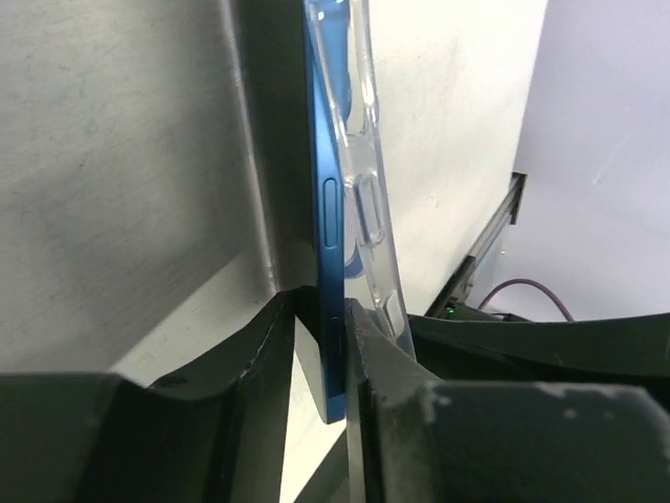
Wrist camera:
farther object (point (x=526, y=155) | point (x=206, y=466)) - Point (x=526, y=155)
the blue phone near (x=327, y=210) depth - 4in
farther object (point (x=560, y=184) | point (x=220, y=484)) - Point (x=560, y=184)
